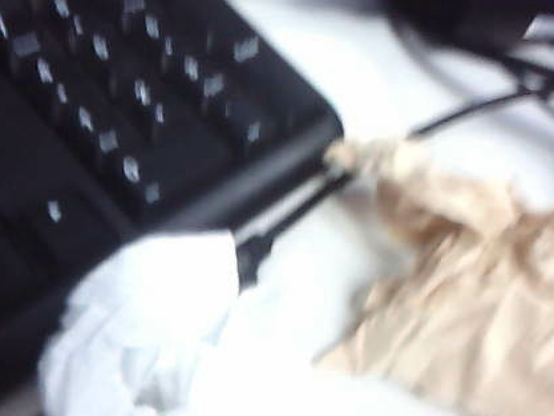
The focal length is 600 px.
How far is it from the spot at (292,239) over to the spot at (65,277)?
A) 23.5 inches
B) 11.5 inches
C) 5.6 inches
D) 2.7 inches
D
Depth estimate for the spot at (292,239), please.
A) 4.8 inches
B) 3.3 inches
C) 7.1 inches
C
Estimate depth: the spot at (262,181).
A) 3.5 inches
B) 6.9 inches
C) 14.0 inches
B
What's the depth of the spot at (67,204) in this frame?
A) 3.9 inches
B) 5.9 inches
B
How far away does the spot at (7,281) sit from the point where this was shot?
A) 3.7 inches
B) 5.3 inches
B
